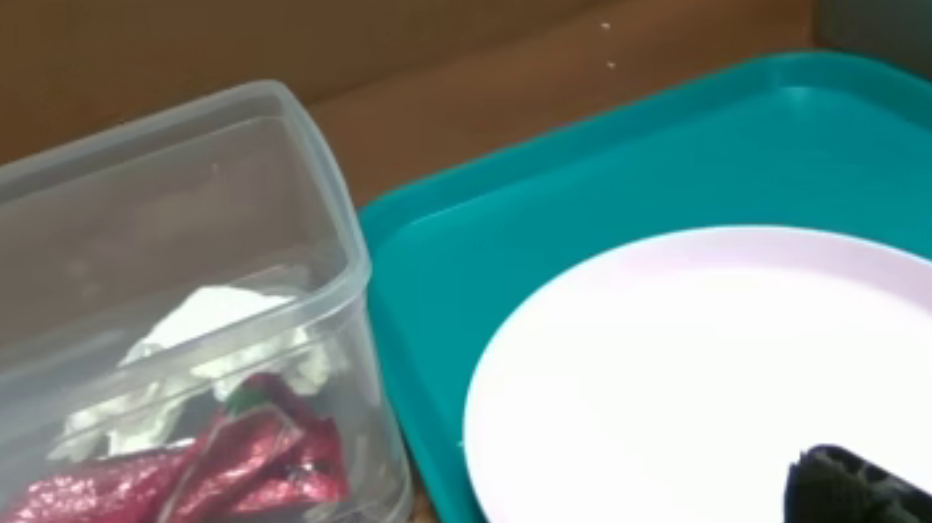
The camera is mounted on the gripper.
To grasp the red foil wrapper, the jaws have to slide left.
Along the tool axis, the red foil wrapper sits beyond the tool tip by 14 cm.
